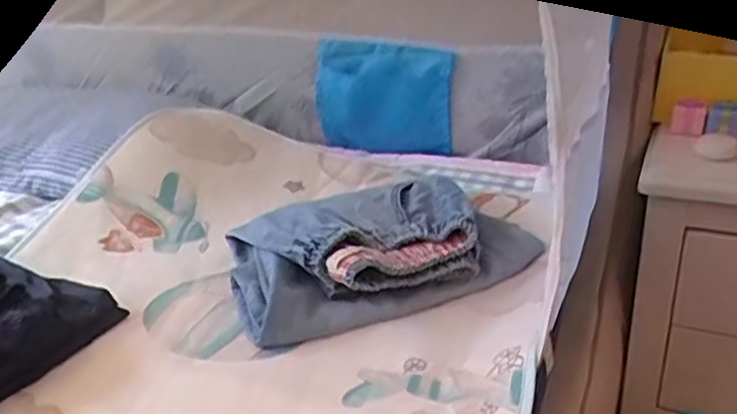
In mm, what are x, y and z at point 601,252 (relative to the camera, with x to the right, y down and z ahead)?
(311, 60, 909)

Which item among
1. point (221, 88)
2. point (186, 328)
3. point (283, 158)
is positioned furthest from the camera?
point (221, 88)

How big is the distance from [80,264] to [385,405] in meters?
0.447

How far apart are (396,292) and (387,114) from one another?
432mm

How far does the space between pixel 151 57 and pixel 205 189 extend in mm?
391

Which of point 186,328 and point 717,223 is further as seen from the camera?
point 717,223

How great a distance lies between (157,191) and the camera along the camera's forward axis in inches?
35.22

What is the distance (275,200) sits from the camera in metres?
0.922

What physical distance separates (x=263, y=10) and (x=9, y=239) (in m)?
0.469

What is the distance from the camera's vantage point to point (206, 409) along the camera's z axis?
1.840 feet

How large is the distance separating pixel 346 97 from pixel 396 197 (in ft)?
0.952

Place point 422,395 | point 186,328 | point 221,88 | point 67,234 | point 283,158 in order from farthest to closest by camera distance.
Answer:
point 221,88 → point 283,158 → point 67,234 → point 186,328 → point 422,395

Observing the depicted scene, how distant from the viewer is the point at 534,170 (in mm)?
920

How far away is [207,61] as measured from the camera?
1.130 metres

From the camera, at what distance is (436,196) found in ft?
2.647

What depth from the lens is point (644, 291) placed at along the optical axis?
108.2cm

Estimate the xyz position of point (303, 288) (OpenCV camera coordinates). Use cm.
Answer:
(-6.5, 8.2, 68.3)

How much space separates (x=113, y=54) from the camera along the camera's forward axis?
3.934 feet

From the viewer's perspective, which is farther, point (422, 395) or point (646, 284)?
point (646, 284)

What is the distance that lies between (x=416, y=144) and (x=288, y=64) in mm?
232

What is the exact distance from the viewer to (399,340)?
62.4 centimetres

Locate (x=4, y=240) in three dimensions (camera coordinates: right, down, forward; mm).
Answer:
(-466, 42, 871)

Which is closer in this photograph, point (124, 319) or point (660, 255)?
point (124, 319)
